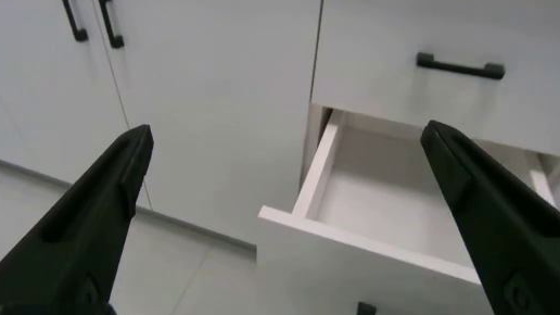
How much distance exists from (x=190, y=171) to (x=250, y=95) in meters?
0.247

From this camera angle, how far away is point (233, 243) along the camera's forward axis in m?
0.908

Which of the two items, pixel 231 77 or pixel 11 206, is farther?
pixel 11 206

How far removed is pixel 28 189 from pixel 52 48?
54.3 centimetres

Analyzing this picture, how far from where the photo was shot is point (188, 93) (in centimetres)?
61.4

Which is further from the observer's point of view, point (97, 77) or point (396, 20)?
point (97, 77)

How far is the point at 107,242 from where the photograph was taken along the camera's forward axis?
9.0 cm

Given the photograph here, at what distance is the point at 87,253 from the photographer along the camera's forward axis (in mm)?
77

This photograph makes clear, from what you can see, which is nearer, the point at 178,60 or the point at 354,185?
the point at 178,60

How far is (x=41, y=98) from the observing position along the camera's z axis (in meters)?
0.740

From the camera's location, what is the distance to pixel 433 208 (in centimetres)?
64.2

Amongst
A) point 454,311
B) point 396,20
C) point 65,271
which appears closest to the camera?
point 65,271

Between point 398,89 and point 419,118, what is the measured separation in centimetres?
5.5

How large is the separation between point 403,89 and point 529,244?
44.9 cm

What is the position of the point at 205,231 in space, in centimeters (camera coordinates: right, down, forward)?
(-19.7, 19.3, 92.0)

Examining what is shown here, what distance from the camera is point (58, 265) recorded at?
70 millimetres

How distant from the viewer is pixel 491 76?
0.441 meters

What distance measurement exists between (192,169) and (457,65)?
0.511 metres

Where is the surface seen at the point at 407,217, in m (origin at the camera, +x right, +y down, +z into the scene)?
(0.218, 0.104, 0.626)

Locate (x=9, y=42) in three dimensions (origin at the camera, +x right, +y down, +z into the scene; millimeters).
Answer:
(-534, -226, 671)

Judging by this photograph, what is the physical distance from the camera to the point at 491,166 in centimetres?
10.5

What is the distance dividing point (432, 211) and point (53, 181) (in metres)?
1.004

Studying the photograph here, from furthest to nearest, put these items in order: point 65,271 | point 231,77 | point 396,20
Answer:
point 231,77 > point 396,20 > point 65,271
